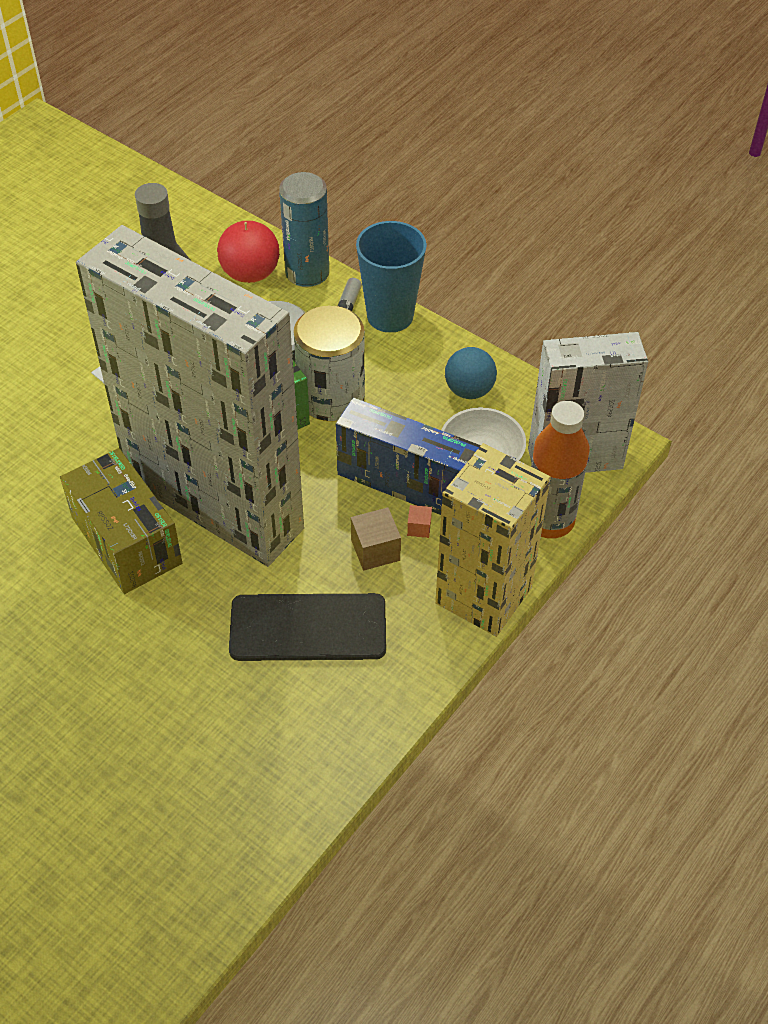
nearer the camera? the can at (x=331, y=359) or the box at (x=198, y=390)
Comparing the can at (x=331, y=359) and the box at (x=198, y=390), the smaller distance from the camera belongs to the box.
What is the depth value of the spot at pixel (x=568, y=482)?
The spot at pixel (x=568, y=482) appears at a camera distance of 1.30 m.
From where the camera is, is the spot at pixel (x=649, y=412) the more distant one compared to the spot at pixel (x=377, y=363)? (Y/N)
Y.
